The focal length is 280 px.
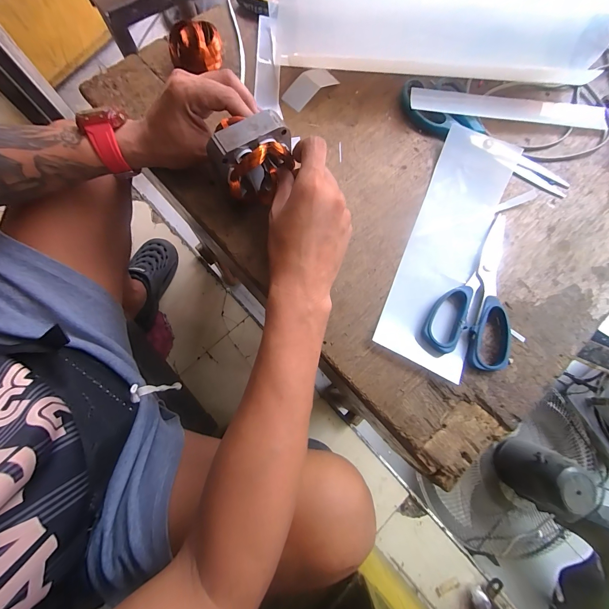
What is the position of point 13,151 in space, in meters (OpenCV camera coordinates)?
(-0.285, -0.150, 0.278)

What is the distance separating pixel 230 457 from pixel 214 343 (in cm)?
58.3

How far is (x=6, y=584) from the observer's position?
0.181 m

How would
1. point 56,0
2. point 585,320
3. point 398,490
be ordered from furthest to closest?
point 56,0 → point 398,490 → point 585,320

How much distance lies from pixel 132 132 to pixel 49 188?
0.114 m

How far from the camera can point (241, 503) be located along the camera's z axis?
0.674 ft

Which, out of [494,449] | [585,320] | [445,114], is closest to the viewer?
[585,320]

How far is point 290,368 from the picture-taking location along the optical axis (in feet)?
0.763

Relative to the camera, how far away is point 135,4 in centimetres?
72.5

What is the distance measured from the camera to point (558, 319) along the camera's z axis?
1.004ft

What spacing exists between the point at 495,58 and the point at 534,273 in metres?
0.272

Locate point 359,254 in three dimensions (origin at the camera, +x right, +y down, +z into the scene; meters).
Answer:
(0.061, -0.056, 0.318)

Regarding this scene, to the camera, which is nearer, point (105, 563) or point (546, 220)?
point (105, 563)

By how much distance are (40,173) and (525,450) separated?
41.39 inches

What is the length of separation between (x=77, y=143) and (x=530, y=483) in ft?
3.380

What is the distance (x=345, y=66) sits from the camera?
368mm

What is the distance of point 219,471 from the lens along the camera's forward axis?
22.6 cm

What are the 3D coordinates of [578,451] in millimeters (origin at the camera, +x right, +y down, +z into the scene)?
(717, 386, 744)

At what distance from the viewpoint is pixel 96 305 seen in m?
0.414

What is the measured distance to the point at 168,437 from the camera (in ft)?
1.227

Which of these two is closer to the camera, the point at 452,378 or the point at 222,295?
the point at 452,378

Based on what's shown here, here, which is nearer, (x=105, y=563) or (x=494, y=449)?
(x=105, y=563)

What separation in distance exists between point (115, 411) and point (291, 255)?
30.6cm
